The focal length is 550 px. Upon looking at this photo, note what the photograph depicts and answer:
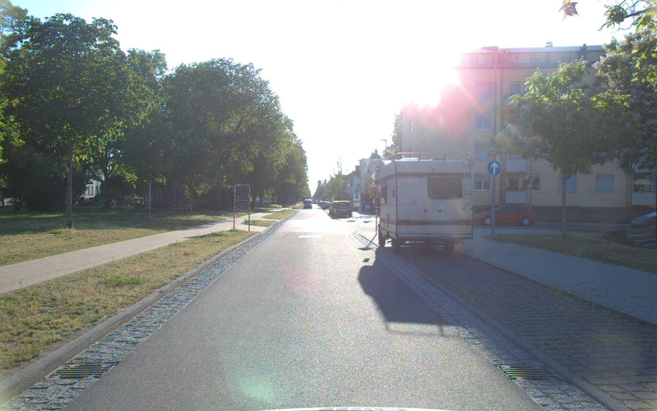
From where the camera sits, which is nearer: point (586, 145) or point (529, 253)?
point (529, 253)

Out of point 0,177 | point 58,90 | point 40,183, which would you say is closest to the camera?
point 58,90

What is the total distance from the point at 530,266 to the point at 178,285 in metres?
7.76

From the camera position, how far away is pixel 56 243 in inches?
606

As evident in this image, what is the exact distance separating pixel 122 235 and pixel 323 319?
14.4 meters

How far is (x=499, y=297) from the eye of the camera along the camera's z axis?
9145 millimetres

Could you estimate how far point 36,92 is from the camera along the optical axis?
1784cm

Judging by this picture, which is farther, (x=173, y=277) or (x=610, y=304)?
(x=173, y=277)

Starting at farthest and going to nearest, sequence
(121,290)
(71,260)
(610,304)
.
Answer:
(71,260) → (121,290) → (610,304)

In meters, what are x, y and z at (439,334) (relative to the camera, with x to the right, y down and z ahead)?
(1.29, 1.53, 6.72)

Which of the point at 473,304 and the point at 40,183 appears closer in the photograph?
the point at 473,304

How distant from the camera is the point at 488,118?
2065 inches

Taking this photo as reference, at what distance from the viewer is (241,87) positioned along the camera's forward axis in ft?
151

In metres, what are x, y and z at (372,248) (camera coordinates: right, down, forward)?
(1.34, 1.49, 18.90)

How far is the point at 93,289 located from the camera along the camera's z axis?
8.96m

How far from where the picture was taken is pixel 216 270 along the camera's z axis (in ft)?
40.2

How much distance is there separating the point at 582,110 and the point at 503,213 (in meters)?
22.7

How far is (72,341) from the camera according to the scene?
597 cm

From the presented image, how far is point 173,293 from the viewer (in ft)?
30.9

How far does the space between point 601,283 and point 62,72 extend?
55.1 feet

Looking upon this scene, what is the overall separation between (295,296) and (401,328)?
8.14 feet

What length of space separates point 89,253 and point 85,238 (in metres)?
3.75

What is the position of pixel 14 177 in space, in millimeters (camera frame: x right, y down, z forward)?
(-23920, -1741, 41429)
